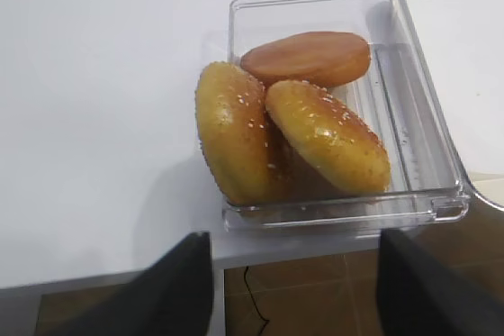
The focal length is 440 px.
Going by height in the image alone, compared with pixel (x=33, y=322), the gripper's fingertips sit higher.
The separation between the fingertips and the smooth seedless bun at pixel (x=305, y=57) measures 22 centimeters.
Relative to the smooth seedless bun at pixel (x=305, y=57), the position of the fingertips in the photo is lower.
